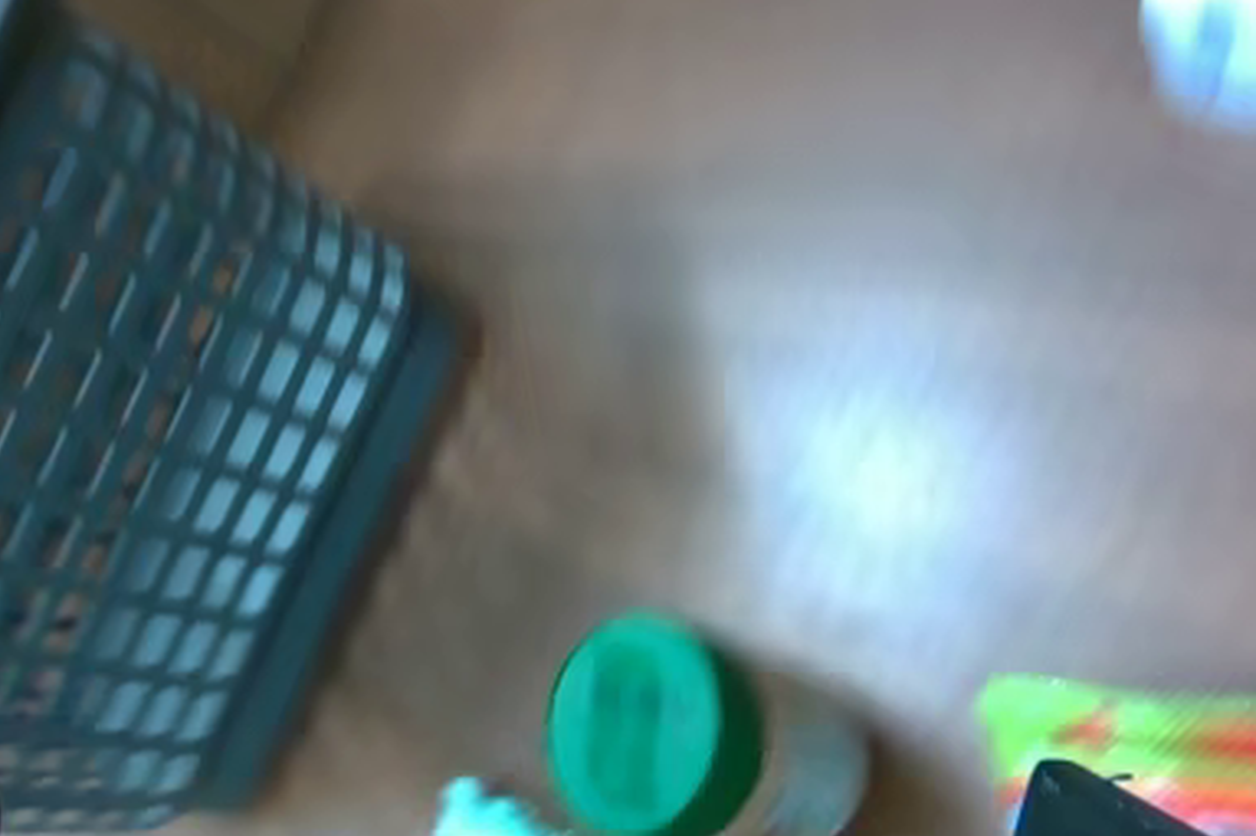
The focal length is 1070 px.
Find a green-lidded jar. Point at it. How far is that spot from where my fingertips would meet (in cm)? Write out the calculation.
Where the fingertips would meet: pixel (503, 809), depth ≈ 9.5 cm
Green-lidded jar: pixel (706, 755), depth ≈ 28.7 cm
Forward = object depth − fingertip depth = 28.7 − 9.5 = 19.2 cm
Right of the fingertips ≈ 5.5 cm
Down from the fingertips ≈ 5.6 cm
Straight-line distance = √(forward² + right² + down²) = √(19.2² + 5.5² + 5.6²) = 20.7 cm
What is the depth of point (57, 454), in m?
0.456
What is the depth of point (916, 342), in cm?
38.2
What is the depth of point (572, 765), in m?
0.318
